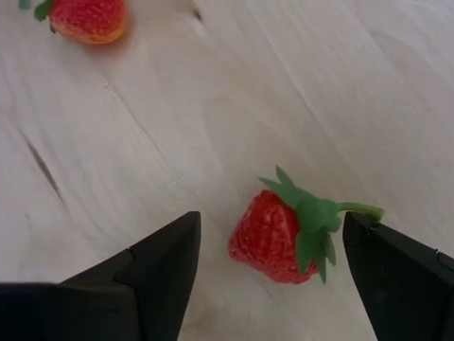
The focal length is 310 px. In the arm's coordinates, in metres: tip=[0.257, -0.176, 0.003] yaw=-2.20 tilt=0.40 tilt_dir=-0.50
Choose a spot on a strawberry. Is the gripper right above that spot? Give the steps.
Strawberry: at (280, 241)
Going straight down, the gripper lands at: (275, 227)
Gap right in the picture ≈ 0.002 m
Gap up in the picture ≈ -0.002 m
Picture right, in the arm's axes = (cos(yaw), sin(yaw)) = (cos(-2.20), sin(-2.20)) = (-0.589, -0.808)
Picture up, in the arm's axes = (-sin(yaw), cos(yaw)) = (0.808, -0.589)
Move = gap right × picture right + gap up × picture up = 0.002 × (-0.589, -0.808) + (-0.002) × (0.808, -0.589) = (-0.003, 0.000) m
New position = tip + move = (0.257, -0.176) + (-0.003, 0.000) = (0.254, -0.176) m
Length of the move = √((-0.003)² + 0.000²) = 0.003 m
Lined up (within 0.02 m)? 0.003 < 0.02, so yes
